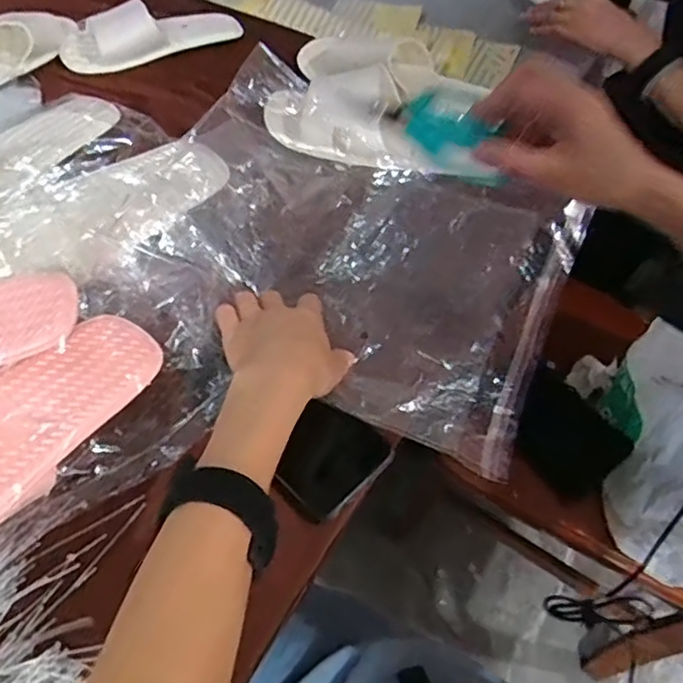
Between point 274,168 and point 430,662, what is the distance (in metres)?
0.490

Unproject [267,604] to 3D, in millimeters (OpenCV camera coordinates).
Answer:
(-49, 171, 414)

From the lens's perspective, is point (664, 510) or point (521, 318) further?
point (664, 510)

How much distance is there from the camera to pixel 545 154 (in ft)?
1.336

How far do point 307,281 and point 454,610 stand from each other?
2.785 feet

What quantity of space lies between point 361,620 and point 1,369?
0.446 m

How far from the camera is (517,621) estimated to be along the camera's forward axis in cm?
115.1

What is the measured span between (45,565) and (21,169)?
0.343 metres

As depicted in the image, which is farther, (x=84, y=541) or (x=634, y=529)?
(x=634, y=529)

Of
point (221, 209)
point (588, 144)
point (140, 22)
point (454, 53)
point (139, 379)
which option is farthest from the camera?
point (454, 53)

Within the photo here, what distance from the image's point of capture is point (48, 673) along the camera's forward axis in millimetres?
359

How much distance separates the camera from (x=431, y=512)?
4.057ft

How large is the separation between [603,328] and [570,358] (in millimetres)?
66

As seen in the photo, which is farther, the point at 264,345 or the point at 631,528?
the point at 631,528

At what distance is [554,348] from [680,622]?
391mm

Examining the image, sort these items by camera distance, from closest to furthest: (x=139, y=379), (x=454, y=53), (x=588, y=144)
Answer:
(x=588, y=144)
(x=139, y=379)
(x=454, y=53)

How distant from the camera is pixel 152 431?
17.56 inches

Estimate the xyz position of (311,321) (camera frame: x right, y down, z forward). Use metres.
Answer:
(-0.022, -0.015, 0.436)

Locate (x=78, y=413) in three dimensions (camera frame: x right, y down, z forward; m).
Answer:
(-0.180, 0.049, 0.423)

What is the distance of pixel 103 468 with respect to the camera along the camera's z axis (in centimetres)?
41.8

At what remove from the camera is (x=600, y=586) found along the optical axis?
0.920 meters

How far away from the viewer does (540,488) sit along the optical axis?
806 millimetres

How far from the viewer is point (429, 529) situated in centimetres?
123.4
